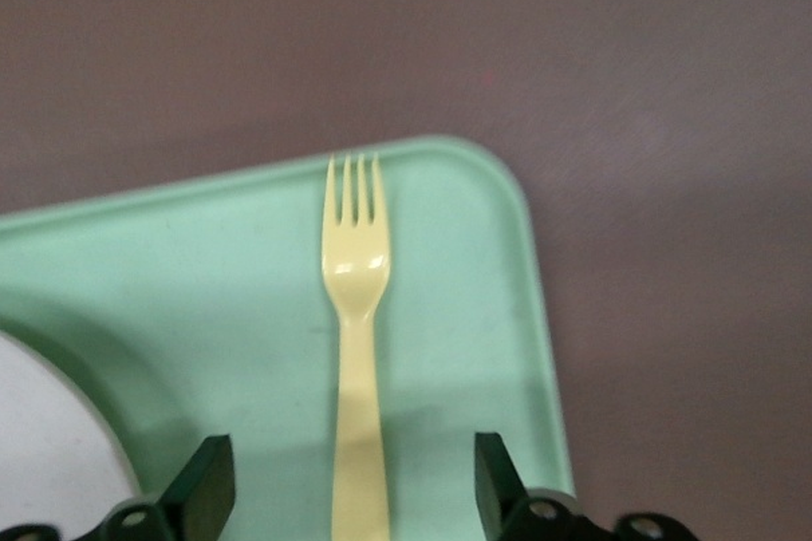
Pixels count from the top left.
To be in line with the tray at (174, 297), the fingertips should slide 7.0 centimeters to the left.
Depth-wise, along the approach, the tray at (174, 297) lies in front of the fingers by 4.0 centimeters.
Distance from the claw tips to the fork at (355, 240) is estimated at 7.4 centimeters.
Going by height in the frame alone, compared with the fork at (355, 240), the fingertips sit lower.
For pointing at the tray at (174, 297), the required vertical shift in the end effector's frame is up.
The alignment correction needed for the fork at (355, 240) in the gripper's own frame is 0.1 centimeters to the left and 6.4 centimeters up.
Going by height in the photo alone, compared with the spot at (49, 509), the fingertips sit higher.
